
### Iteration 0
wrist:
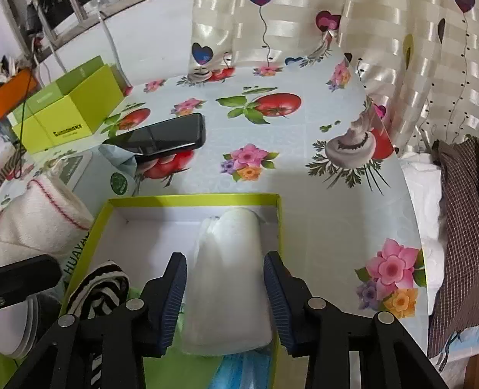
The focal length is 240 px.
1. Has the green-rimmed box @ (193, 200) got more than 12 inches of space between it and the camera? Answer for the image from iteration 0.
No

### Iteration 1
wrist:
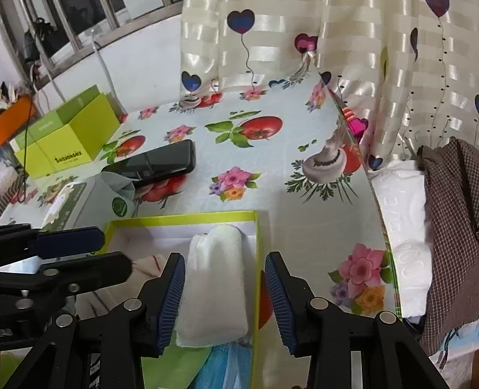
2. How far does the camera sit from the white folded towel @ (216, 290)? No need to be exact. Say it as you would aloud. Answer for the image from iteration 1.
Six inches
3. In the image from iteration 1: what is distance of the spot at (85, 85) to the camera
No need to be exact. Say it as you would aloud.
Nineteen inches
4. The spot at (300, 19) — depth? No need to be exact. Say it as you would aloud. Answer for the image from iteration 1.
Twelve inches
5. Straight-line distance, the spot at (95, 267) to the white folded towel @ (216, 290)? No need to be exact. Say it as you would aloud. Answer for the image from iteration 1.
Three inches
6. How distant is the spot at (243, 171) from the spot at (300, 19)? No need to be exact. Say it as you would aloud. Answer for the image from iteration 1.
Eleven inches
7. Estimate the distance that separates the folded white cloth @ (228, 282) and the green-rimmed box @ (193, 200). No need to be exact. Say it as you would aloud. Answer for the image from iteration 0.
Three inches
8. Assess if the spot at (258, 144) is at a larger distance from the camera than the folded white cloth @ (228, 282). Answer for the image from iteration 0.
Yes
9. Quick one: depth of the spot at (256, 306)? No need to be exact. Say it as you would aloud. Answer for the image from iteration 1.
Five inches
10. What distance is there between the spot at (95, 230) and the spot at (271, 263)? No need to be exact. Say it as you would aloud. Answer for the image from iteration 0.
Six inches
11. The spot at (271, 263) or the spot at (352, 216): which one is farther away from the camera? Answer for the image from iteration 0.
The spot at (352, 216)
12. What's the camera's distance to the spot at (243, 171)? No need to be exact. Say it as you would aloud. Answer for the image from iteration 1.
Eleven inches
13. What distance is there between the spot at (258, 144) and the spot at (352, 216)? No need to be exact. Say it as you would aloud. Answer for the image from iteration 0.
Five inches
